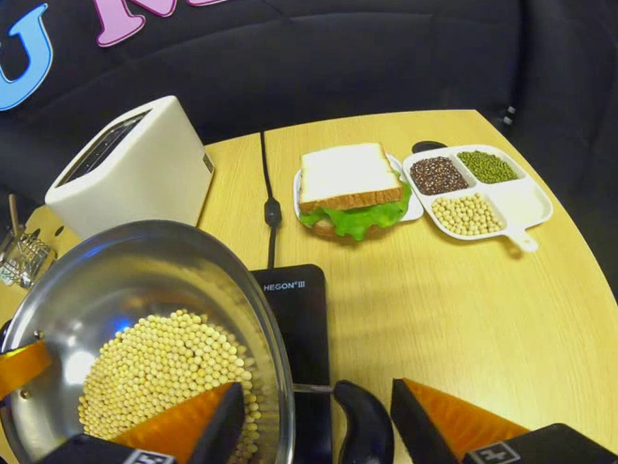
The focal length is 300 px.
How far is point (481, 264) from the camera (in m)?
0.248
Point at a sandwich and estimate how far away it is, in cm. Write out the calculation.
Position in the image: (354, 194)
Edge pixels: (300, 198), (409, 186)
Size in the image = sqrt((409 - 300)^2 + (198 - 186)^2) = 110 px
True size: about 10.5 cm
Depth = focal length * true size / size in the image = 300 * 10.5 / 110 = 28.6 cm
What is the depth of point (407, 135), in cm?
40.7
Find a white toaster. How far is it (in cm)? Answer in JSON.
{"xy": [133, 177], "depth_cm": 24.8}
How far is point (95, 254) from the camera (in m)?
0.190
